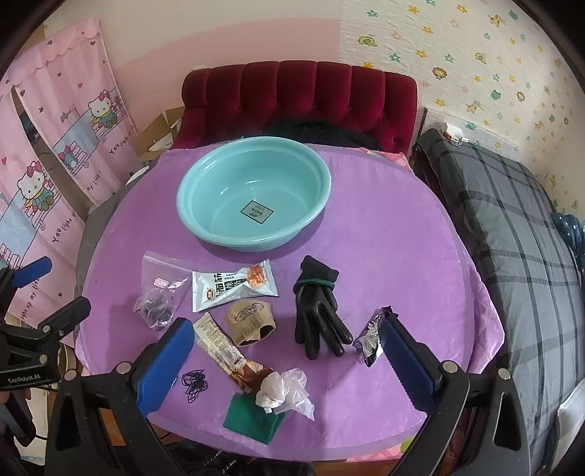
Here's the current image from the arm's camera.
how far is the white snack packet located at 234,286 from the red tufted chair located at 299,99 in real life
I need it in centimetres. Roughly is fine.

98 centimetres

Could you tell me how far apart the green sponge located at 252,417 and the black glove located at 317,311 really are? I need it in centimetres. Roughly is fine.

18 centimetres

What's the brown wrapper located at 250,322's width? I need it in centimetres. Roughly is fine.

7 centimetres

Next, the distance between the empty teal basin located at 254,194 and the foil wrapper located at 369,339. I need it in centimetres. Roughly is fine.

36 centimetres

